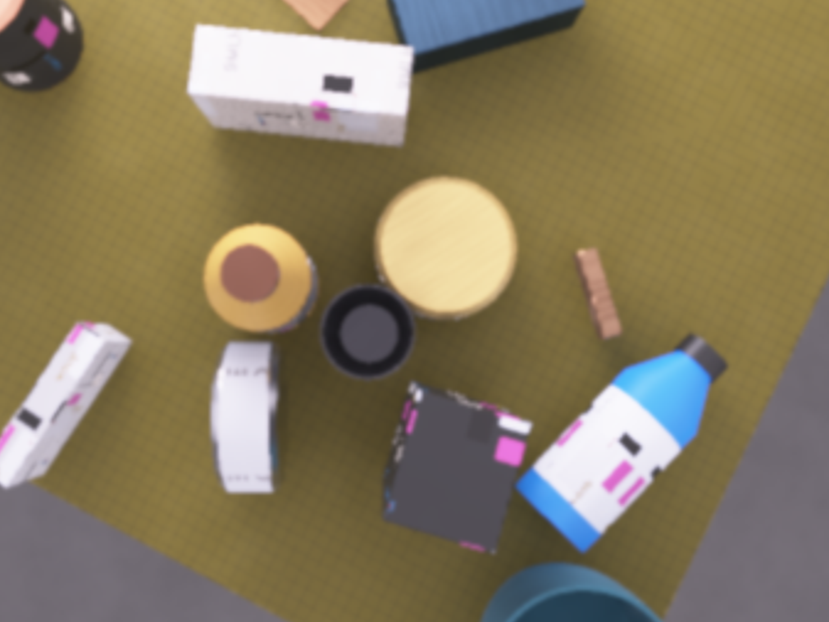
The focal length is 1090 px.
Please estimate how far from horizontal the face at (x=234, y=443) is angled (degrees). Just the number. 17
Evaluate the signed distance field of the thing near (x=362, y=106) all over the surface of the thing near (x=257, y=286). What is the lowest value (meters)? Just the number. 0.068
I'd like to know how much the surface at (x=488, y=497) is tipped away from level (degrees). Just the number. 0
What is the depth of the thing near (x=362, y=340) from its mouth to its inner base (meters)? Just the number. 0.069
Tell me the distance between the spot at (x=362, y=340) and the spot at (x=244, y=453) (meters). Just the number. 0.114
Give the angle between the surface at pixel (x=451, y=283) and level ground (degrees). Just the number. 0
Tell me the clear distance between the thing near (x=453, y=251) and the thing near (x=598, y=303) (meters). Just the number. 0.039
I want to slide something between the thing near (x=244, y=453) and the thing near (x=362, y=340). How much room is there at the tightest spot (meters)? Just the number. 0.026
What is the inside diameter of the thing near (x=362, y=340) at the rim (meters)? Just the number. 0.050
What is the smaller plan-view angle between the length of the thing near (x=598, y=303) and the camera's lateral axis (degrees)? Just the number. 74
